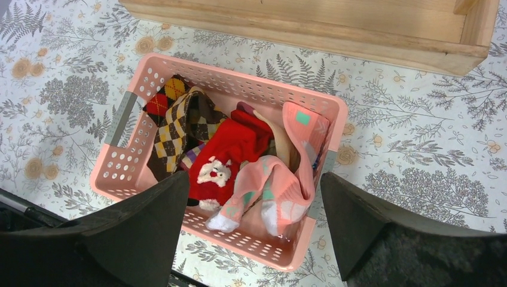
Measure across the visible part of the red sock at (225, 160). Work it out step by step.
Real size ≈ 13.4 cm
Edges: (197, 199), (257, 118)
Apparent size = √((257 - 197)² + (199 - 118)²) = 101 px
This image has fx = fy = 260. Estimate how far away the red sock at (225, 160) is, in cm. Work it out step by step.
Distance from the camera = focal length · real size / apparent size = 260 · 13.4 / 101 = 34.5 cm
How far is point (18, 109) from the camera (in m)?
0.51
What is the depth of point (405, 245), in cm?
6.6
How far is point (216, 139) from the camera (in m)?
0.35
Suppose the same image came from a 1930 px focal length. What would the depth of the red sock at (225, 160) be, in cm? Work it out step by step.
Distance from the camera = focal length · real size / apparent size = 1930 · 13.4 / 101 = 256.1 cm
